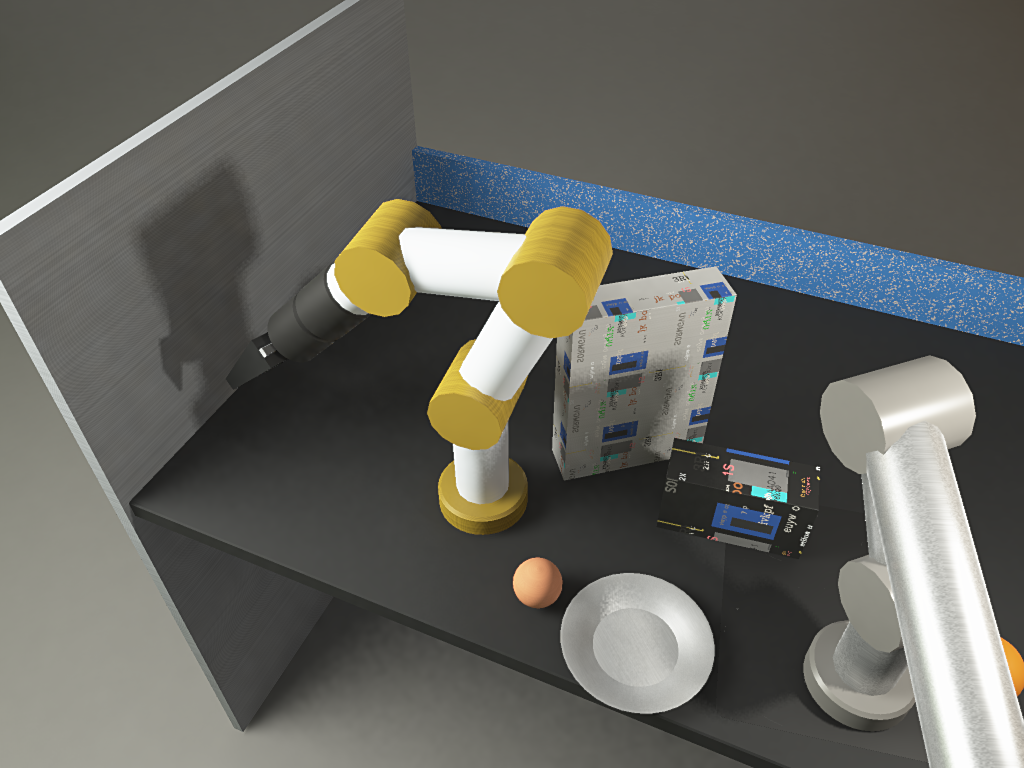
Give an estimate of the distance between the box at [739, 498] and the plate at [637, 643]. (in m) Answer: about 0.204 m
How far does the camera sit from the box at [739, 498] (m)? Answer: about 0.972 m
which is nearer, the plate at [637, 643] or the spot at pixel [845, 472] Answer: the plate at [637, 643]
